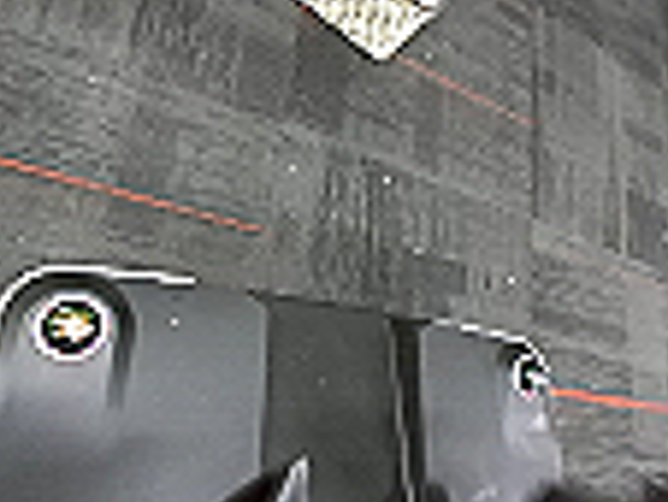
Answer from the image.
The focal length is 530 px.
Please verify whether the lens is less than 1.3m from the basket near (x=375, y=2). (Y/N)
Y
Is the spot at pixel (x=475, y=2) farther from the camera than the spot at pixel (x=44, y=203), or is it the other way around?
spot at pixel (x=475, y=2)
how far away is the spot at pixel (x=144, y=410) from the camera in this shot
Report lengths in meters.
0.455
